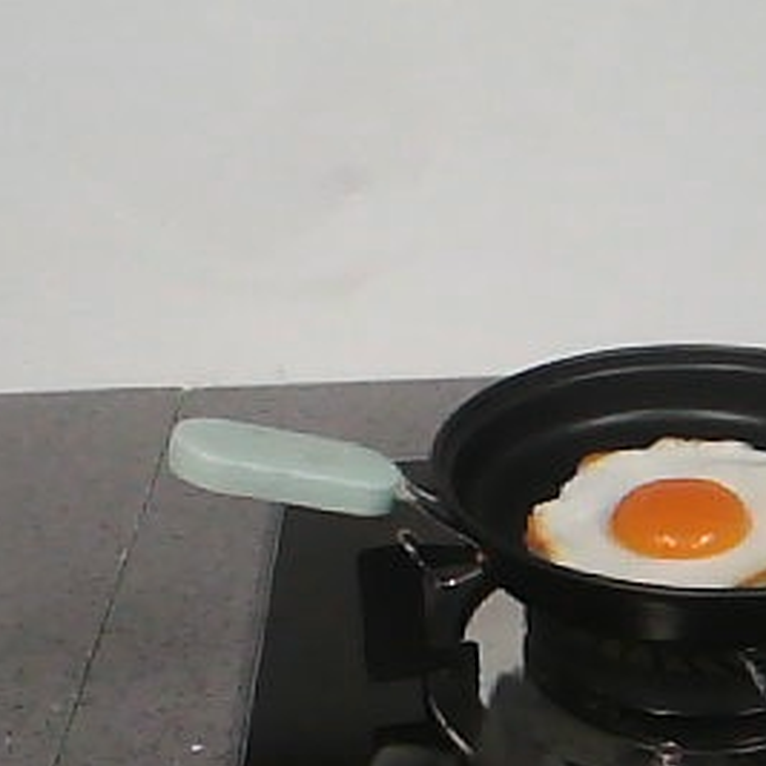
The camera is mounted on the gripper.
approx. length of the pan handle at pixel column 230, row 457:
0.06 m
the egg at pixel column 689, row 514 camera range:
0.42 m
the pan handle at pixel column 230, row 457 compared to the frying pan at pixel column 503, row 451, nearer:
The pan handle
